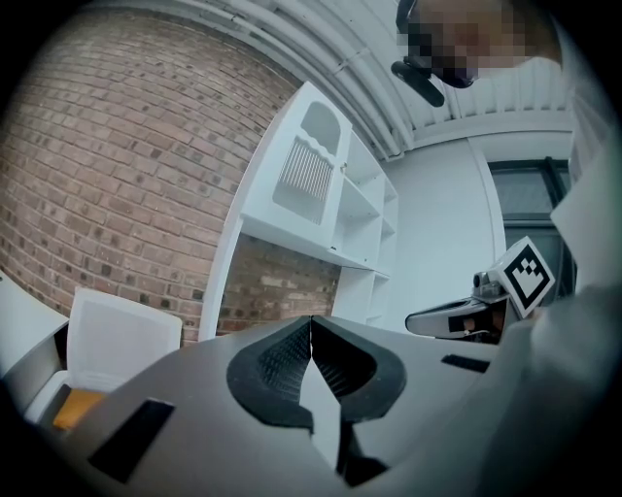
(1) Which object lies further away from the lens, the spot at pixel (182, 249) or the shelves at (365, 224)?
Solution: shelves at (365, 224)
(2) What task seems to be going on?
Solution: A person seems to be using or setting up hand-held grippers, but the exact task isn't clear.
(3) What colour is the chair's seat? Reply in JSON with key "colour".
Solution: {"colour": "orange"}
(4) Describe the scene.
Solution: A fisheye view shows a room with a brick wall, a tall white cabinet with open shelves, and a white chair at the left. Black gripper fingers are in the foreground, and a person with a blurred face leans in at the top right. Near the person is another device carrying a black-and-white square marker.
